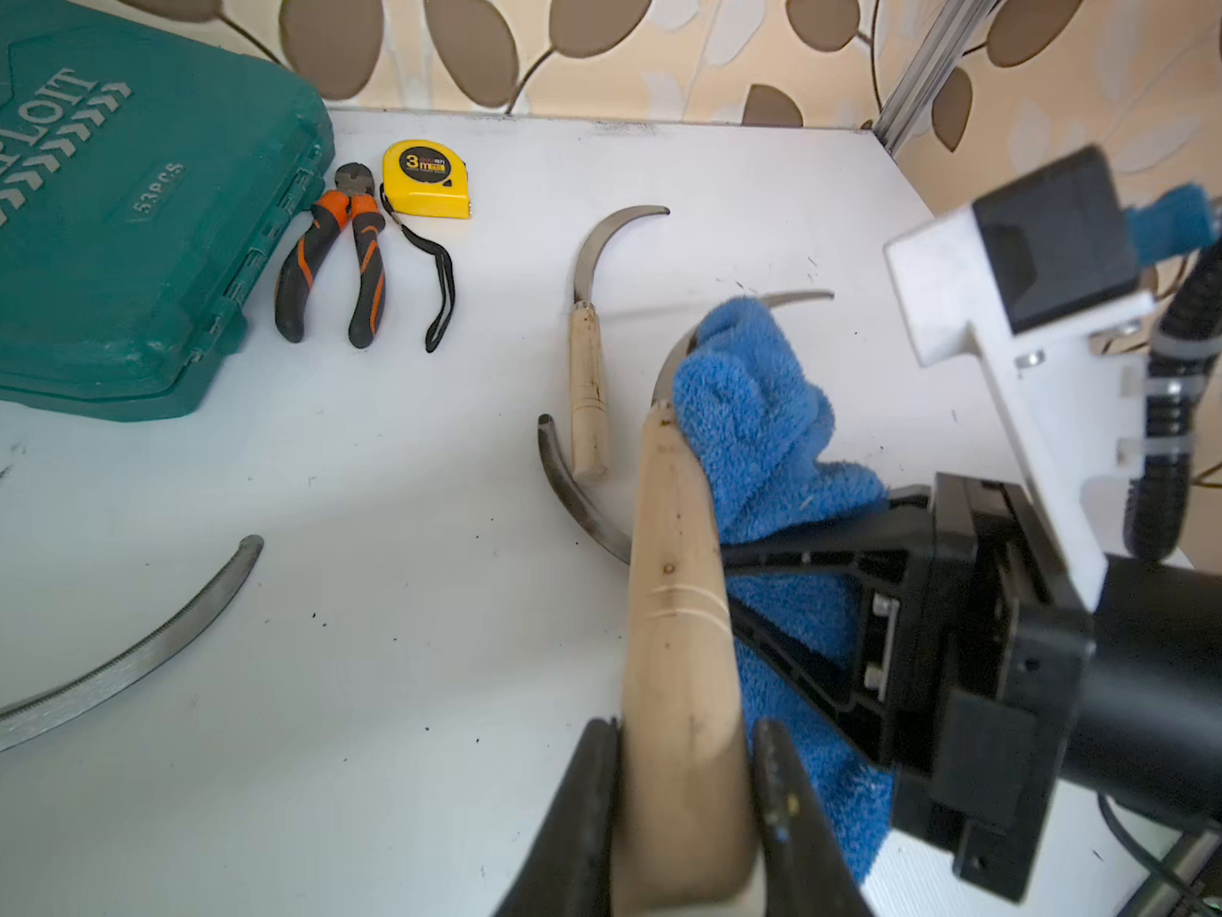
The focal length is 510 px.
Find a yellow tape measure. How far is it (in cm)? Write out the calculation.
Position in the image: (425, 179)
Endpoints: (426, 140), (426, 215)
Apparent size = 215 - 140 = 75 px
Physical size ≈ 5.5 cm
Distance from the camera = focal length * physical size / apparent size = 510 * 5.5 / 75 = 37.4 cm
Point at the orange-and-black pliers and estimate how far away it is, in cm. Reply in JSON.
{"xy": [349, 202], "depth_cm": 35.8}
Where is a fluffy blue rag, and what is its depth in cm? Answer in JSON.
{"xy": [757, 422], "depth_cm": 16.0}
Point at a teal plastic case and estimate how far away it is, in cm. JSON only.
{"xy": [146, 147], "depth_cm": 28.5}
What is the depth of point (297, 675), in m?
0.246
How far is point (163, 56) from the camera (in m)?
0.317
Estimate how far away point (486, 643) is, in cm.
27.6
